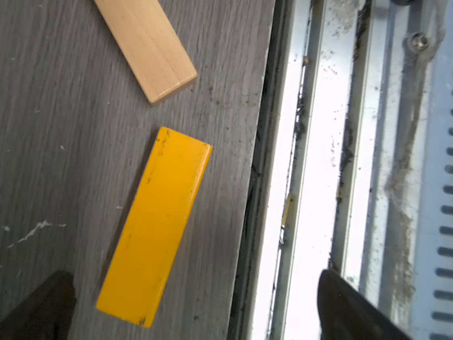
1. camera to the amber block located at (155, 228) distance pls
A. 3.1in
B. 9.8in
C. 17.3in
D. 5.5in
D
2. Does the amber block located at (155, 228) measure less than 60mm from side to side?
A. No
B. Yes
B
